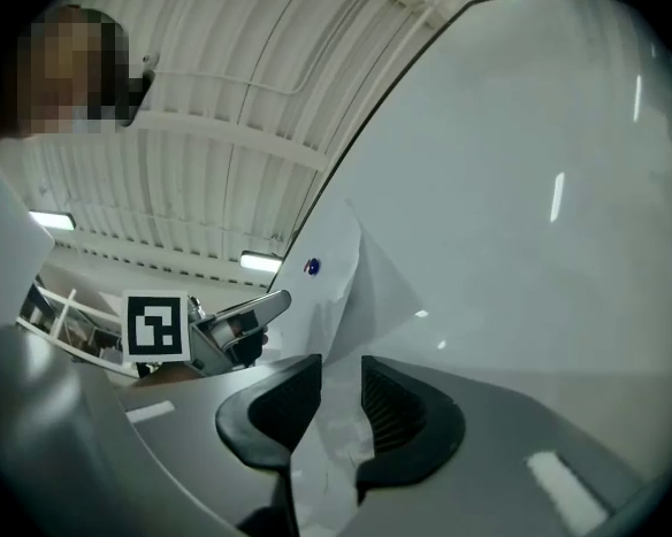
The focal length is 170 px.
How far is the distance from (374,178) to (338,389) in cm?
25.5

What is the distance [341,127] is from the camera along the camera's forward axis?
1.161m

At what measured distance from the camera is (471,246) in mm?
92

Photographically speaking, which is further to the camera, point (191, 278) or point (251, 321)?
point (191, 278)

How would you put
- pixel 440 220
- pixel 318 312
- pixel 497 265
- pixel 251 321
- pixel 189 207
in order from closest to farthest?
pixel 497 265 → pixel 440 220 → pixel 251 321 → pixel 318 312 → pixel 189 207

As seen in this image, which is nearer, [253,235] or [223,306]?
[253,235]

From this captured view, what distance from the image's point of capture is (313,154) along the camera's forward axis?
4.073ft

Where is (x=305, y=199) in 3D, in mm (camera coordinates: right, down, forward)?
(-299, -677, 1624)

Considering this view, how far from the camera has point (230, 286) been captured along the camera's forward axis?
232.6 cm

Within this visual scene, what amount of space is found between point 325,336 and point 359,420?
0.107m

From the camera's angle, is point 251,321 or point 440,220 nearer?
point 440,220

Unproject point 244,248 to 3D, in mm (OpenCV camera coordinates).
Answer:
(-1096, -237, 1940)

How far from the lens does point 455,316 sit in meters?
0.091

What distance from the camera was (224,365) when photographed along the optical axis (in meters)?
0.137

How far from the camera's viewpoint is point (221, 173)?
49.34 inches

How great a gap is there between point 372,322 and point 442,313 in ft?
0.218

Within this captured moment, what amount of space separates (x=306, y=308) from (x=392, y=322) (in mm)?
184

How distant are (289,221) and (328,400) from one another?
5.902 ft

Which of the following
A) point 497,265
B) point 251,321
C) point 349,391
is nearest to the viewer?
point 497,265

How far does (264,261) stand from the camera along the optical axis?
5.094 feet

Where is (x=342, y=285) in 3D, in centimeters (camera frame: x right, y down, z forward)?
(0.8, 2.1, 21.0)

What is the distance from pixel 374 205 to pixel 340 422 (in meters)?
0.244

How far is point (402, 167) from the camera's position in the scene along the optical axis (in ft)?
0.547
